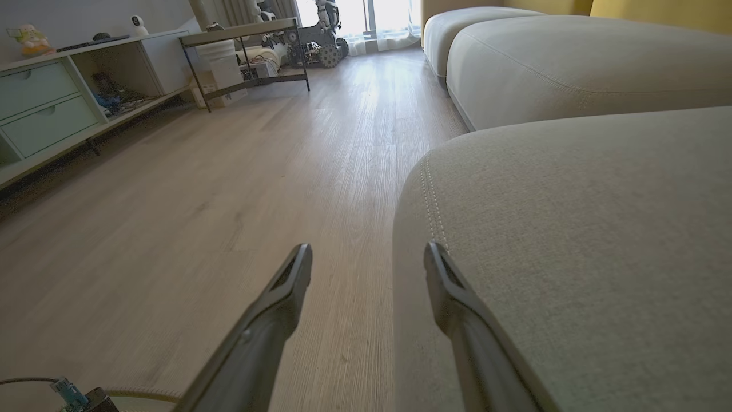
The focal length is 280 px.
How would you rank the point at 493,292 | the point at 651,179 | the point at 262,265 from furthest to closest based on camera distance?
the point at 262,265, the point at 651,179, the point at 493,292

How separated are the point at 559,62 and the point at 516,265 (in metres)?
0.547

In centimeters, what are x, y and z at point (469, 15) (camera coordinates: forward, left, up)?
(147.4, -55.1, 100.2)

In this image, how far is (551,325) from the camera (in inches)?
5.26

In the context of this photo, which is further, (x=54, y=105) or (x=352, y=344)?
(x=54, y=105)

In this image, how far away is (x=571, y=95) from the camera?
1.511 feet

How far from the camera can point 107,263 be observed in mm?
772

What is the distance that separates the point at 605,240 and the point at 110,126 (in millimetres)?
1943

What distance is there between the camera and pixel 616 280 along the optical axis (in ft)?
0.455

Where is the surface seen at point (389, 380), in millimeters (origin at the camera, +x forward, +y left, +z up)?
(433, -39, -266)

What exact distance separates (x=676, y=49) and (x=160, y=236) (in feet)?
4.101

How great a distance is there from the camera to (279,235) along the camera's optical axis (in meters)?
0.762

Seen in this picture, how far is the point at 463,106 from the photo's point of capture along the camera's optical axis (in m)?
1.031

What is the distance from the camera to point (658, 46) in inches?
18.75

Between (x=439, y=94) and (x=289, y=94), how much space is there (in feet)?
3.601

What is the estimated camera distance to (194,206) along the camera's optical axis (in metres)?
0.952

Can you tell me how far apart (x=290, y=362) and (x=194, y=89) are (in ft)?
6.955

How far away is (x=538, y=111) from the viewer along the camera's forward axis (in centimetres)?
52.2

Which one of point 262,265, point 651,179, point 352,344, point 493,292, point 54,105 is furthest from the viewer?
point 54,105

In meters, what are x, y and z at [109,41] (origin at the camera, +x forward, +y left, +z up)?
(1.536, 1.420, 0.923)

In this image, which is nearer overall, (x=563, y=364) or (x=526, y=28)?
(x=563, y=364)

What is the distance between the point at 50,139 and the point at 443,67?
73.47 inches

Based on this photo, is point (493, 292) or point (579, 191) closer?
point (493, 292)
